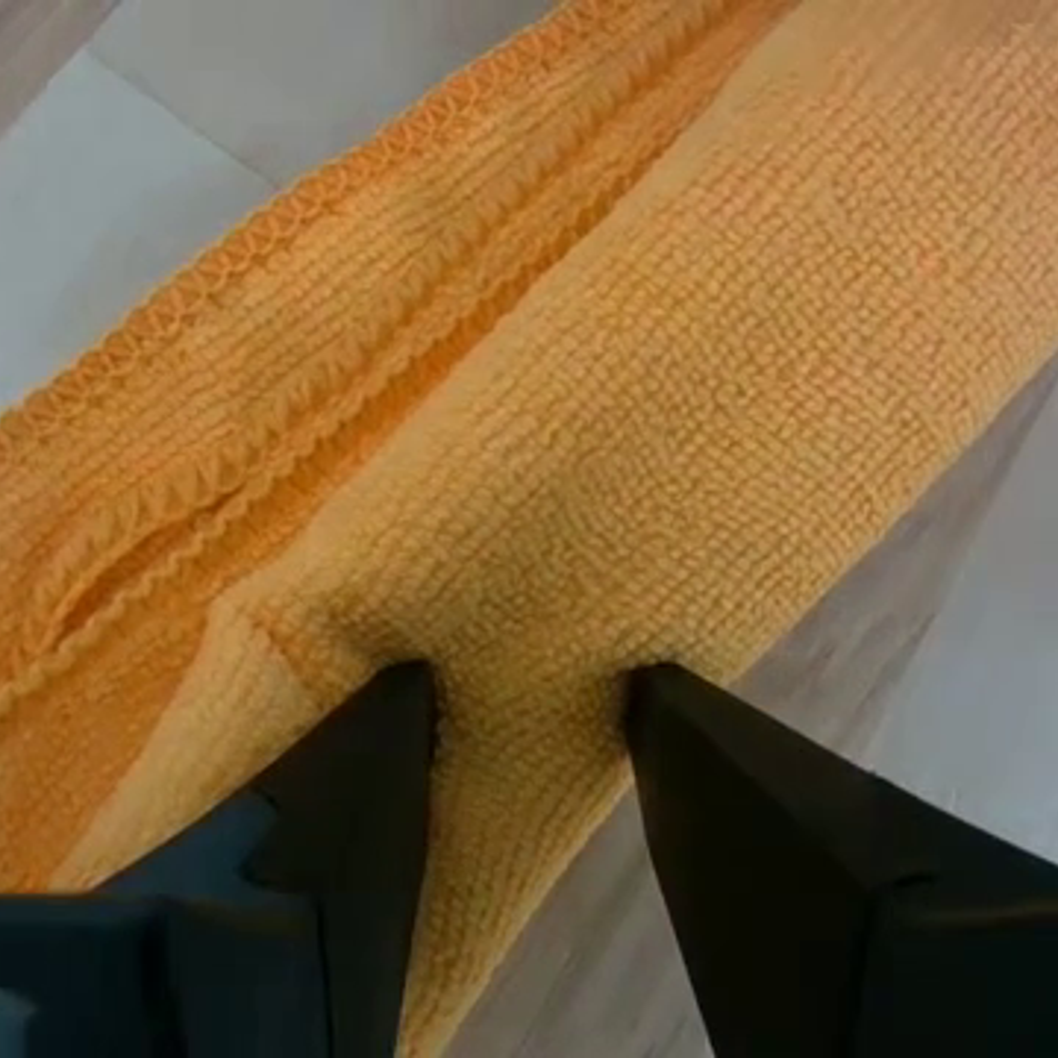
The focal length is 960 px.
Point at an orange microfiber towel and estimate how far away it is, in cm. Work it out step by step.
Position in the image: (512, 424)
Opposite edges: (317, 173), (805, 606)
Size in the image = √((805 − 317)² + (606 − 173)²) = 652 px
Physical size ≈ 7.5 cm
Distance = focal length × physical size ÷ size in the image = 960 × 7.5 ÷ 652 = 11.0 cm
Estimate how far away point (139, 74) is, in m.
0.113
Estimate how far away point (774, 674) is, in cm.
12.3
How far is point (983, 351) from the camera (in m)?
0.113
